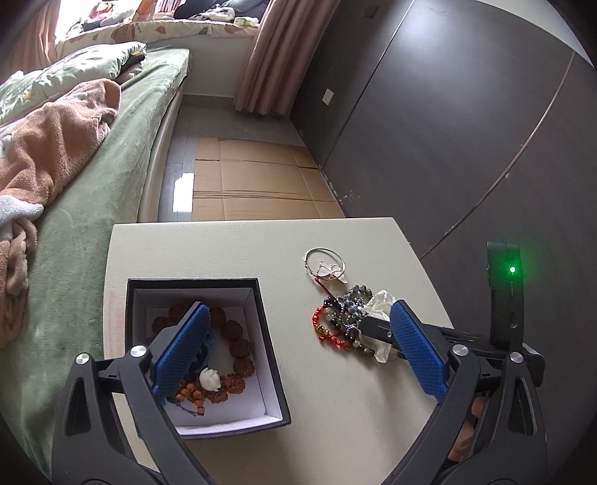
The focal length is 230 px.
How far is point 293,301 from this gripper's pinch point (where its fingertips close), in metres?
0.12

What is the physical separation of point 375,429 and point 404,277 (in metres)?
0.22

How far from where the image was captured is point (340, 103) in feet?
3.48

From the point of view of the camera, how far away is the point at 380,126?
0.85 m

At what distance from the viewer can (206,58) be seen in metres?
1.05

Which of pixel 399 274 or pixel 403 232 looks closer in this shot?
pixel 399 274

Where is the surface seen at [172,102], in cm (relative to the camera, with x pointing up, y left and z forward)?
(60.2, 55.2, 76.5)

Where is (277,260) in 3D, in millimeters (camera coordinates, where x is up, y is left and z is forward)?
(-24, 24, 265)

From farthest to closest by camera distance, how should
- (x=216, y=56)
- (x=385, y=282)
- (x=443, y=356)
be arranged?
1. (x=216, y=56)
2. (x=385, y=282)
3. (x=443, y=356)

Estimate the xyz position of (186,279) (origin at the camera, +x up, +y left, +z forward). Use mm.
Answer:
(-30, 84, 157)

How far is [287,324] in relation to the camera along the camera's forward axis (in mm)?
222

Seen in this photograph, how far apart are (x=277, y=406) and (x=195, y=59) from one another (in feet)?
5.56

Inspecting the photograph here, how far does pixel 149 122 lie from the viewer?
15.45 inches

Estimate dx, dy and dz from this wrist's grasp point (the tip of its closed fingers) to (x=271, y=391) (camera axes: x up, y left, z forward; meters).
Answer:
(-0.077, 0.019, 0.010)

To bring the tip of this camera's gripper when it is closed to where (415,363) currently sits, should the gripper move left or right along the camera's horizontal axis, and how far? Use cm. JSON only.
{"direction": "right", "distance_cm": 5.0}

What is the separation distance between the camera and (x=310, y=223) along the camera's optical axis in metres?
0.32

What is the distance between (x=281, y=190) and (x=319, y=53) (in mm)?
1057

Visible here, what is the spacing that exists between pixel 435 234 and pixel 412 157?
0.29 metres

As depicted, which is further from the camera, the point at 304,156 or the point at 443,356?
the point at 304,156

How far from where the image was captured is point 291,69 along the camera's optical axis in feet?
4.00

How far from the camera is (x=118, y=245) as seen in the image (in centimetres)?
19.6

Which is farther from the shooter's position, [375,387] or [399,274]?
[399,274]

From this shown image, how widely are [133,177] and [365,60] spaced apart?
112.7 centimetres

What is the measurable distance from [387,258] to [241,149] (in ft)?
3.52

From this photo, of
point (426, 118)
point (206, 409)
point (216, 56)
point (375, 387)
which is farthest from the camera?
point (216, 56)

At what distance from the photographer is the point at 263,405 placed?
161mm

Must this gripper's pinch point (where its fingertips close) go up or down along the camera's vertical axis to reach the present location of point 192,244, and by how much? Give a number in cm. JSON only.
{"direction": "up", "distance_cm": 2.9}
